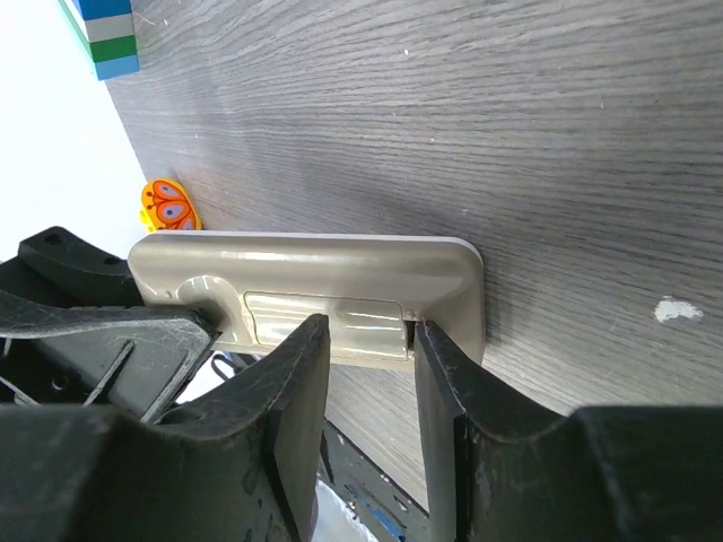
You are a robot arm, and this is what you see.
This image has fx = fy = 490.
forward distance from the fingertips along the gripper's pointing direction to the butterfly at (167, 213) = 22.3 centimeters
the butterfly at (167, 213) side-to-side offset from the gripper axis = left 18.2 centimeters
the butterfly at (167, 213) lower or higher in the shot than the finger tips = higher
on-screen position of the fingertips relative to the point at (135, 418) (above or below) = above
